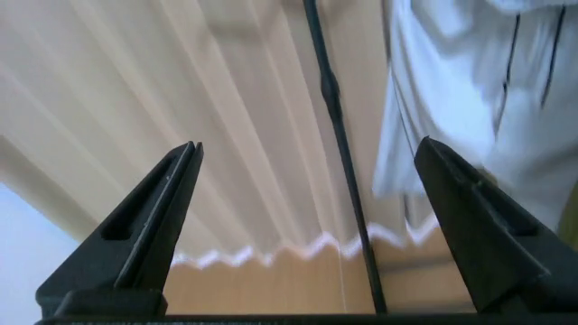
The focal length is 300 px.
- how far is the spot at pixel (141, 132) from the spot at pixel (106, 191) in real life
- About 40.0 cm
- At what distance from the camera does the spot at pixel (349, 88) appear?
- About 87.8 cm
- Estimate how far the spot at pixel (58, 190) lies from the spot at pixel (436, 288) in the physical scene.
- About 152.7 cm
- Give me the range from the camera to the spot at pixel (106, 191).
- About 119.5 cm
